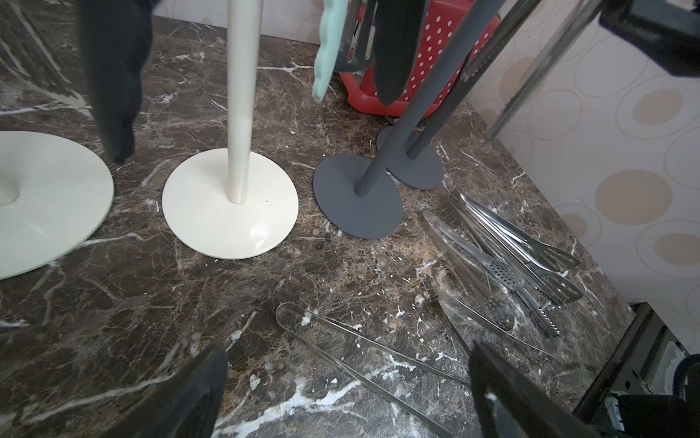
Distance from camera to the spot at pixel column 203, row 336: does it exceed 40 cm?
No.
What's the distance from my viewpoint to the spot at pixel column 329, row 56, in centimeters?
12.5 cm.
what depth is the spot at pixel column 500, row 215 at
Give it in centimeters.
46.4 cm.
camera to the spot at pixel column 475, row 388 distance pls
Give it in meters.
0.091 m.
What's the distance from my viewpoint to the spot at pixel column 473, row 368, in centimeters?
9.3 cm.
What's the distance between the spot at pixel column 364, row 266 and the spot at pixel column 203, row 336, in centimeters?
17.5 cm.
